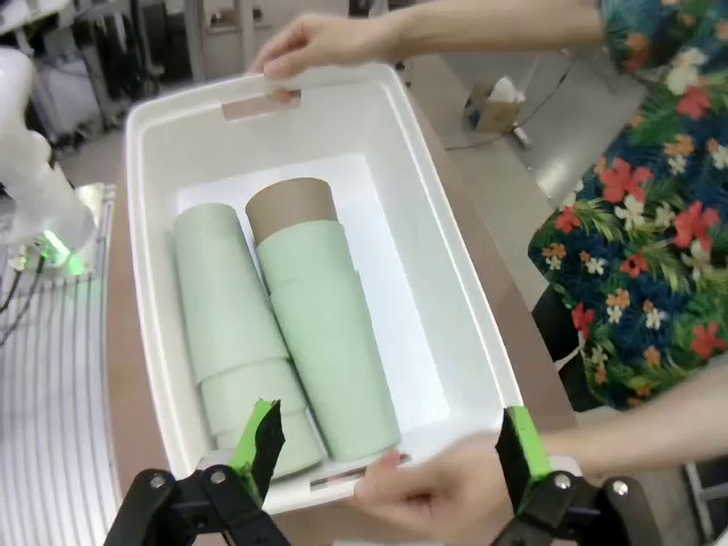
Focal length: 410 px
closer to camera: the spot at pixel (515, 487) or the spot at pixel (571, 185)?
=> The spot at pixel (515, 487).
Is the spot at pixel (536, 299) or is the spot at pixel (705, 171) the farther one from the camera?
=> The spot at pixel (536, 299).
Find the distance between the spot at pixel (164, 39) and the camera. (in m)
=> 2.01m.
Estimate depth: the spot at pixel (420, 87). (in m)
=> 2.44m.
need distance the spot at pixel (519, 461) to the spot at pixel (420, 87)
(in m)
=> 2.73m.
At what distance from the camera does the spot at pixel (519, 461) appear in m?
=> 0.10m.
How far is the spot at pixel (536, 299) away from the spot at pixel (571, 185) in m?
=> 0.91m.
